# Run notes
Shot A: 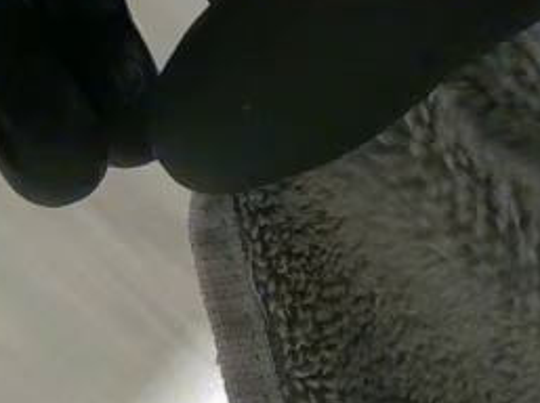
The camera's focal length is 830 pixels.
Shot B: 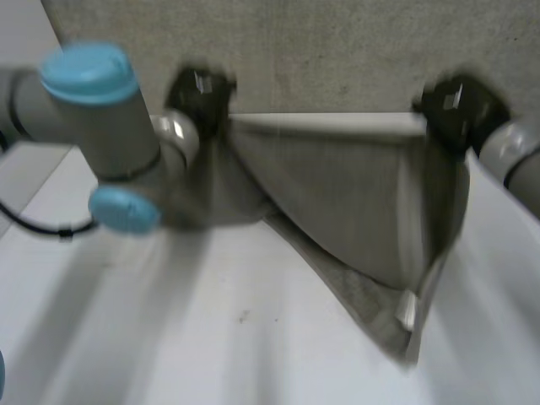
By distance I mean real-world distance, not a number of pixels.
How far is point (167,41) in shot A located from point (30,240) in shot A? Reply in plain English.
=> The vector from point (167,41) in shot A to point (30,240) in shot A has a length of 179 mm.
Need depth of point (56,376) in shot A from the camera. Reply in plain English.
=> Point (56,376) in shot A has a depth from the camera of 549 mm.
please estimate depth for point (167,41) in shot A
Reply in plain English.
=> The depth of point (167,41) in shot A is 606 mm.
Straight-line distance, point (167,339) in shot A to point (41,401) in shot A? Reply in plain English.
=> The distance from point (167,339) in shot A to point (41,401) in shot A is 100 mm.
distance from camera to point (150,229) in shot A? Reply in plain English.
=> In camera coordinates, point (150,229) in shot A has a depth of 589 mm.
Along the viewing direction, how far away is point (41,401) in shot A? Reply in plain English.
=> Point (41,401) in shot A has a depth from the camera of 543 mm.
